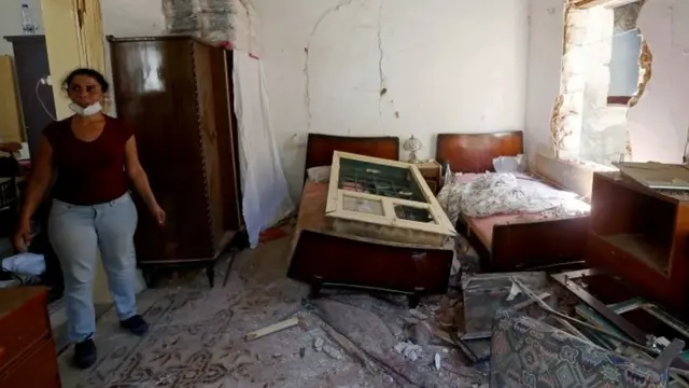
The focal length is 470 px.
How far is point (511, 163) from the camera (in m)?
4.42
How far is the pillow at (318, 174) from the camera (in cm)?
408.2
